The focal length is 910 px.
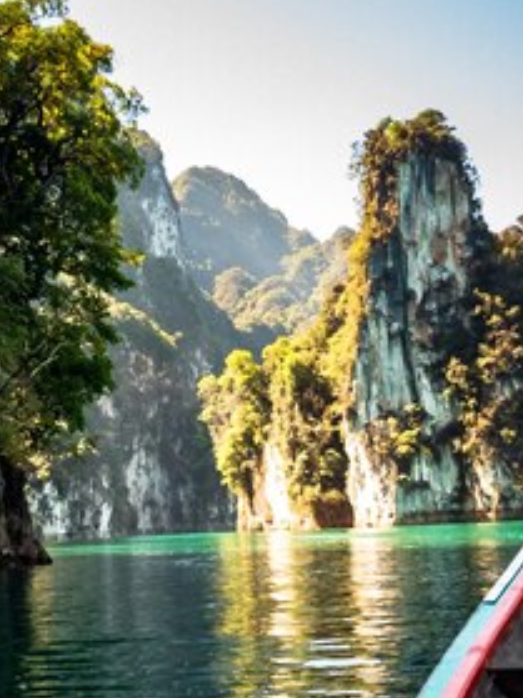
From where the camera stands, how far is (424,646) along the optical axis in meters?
8.27

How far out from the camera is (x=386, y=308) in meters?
65.4

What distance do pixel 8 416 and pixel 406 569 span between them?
979 cm

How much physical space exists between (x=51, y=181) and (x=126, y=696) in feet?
66.1

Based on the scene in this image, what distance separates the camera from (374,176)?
222 feet

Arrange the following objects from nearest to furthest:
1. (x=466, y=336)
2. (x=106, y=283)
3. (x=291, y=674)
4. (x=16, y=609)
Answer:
(x=291, y=674), (x=16, y=609), (x=106, y=283), (x=466, y=336)

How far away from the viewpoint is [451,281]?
6355cm

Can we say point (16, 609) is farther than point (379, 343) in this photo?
No

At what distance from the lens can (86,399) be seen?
2474 centimetres

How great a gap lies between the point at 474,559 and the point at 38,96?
50.7 feet

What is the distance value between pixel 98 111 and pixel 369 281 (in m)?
44.3

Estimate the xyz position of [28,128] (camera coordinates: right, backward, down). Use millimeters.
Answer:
(-6075, -23734, -5721)

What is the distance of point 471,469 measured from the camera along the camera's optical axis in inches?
2376

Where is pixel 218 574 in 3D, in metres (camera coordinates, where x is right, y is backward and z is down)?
(-0.94, -20.04, 5.02)

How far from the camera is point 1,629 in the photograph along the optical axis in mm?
10196

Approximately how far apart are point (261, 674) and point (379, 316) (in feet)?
194

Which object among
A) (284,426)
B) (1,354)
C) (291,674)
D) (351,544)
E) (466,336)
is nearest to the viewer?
(291,674)

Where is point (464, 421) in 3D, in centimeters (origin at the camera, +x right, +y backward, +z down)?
(1293, -6110, 482)

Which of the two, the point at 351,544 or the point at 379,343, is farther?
the point at 379,343

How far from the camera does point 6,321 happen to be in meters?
21.6

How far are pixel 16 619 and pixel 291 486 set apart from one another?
207ft

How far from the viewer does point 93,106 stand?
23949 mm

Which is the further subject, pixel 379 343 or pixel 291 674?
pixel 379 343
